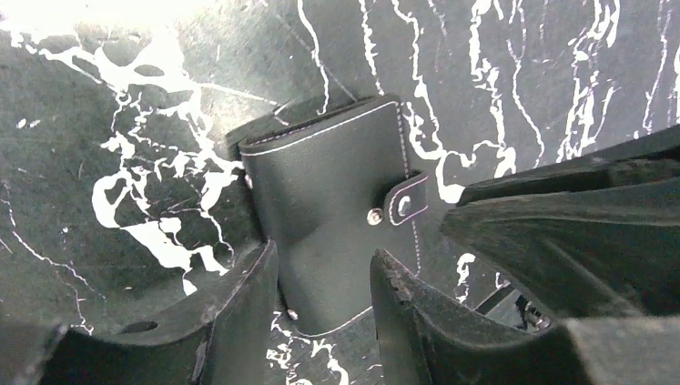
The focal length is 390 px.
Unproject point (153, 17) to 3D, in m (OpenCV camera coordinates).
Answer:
(-0.064, -0.059, 0.133)

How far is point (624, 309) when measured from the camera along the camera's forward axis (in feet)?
0.365

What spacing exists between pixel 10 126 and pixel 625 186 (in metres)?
0.185

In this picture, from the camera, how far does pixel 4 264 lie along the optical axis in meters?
0.130

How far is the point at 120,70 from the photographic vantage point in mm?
132

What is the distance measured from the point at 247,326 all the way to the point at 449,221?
82 millimetres

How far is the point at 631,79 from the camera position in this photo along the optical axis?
0.304 m

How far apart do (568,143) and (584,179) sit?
18.2 cm

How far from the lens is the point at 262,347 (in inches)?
4.73

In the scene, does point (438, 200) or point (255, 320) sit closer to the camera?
point (255, 320)

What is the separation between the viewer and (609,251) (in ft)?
0.356

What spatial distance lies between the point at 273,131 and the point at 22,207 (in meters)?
0.094

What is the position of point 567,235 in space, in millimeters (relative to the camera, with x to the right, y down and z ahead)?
(66, 12, 115)

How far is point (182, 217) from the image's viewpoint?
0.520 feet

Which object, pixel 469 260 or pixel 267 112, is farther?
pixel 469 260

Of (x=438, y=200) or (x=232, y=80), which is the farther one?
(x=438, y=200)

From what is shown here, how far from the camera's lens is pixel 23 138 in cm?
12.3

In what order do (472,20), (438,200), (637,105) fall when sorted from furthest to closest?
1. (637,105)
2. (438,200)
3. (472,20)

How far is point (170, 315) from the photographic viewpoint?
81mm

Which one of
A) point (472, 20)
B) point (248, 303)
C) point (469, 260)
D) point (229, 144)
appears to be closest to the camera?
point (248, 303)

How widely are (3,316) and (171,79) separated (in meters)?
0.105

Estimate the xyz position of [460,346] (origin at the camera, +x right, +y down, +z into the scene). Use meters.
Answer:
(0.015, 0.019, 0.049)

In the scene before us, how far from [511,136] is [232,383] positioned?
0.226 meters
